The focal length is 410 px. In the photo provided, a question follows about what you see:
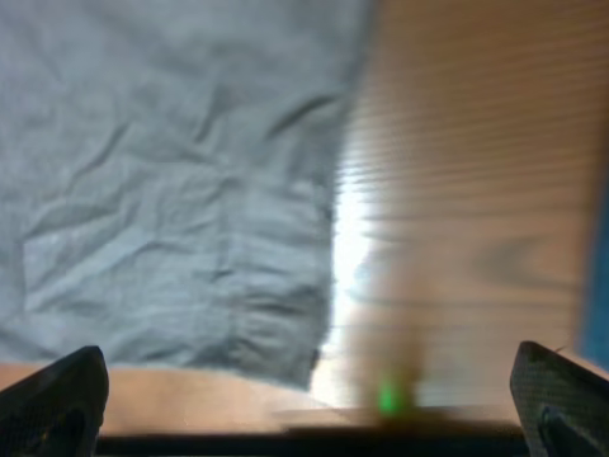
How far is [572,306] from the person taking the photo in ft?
0.828

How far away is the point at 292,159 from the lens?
216 mm

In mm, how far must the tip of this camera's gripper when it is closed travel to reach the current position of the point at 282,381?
247

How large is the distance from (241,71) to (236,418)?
296 mm

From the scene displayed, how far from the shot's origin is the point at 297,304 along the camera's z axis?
275 mm

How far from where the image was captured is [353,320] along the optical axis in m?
0.279

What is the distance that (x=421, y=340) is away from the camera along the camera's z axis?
11.15 inches

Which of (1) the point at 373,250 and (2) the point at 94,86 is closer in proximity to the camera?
(2) the point at 94,86

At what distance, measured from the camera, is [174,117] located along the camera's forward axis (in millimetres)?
209

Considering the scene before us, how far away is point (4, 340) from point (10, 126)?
0.665ft

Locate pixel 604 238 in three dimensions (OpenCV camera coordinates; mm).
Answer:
(162, 5, 220)

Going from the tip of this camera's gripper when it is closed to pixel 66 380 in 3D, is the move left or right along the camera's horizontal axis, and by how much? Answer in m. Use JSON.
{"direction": "left", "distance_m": 0.047}

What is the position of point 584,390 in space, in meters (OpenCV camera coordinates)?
(0.049, 0.028, 0.071)

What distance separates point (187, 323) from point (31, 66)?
0.183m

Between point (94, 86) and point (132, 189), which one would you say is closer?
point (94, 86)

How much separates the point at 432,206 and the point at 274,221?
0.088m

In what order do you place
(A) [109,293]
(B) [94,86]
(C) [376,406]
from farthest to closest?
(C) [376,406] → (A) [109,293] → (B) [94,86]

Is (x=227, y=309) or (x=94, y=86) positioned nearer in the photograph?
(x=94, y=86)

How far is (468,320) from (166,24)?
0.794 ft

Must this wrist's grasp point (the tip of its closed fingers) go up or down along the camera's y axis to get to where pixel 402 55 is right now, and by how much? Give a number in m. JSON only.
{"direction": "up", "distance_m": 0.111}

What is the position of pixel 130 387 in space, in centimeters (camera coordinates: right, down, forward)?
(-14.9, 13.6, 35.1)

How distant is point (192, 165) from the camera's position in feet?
0.733

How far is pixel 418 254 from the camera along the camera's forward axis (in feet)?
0.793

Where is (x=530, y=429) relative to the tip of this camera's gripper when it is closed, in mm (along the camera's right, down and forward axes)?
(49, 9, -7)

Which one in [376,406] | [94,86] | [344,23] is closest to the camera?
[344,23]

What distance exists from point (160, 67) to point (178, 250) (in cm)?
11.1

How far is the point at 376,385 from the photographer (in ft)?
1.036
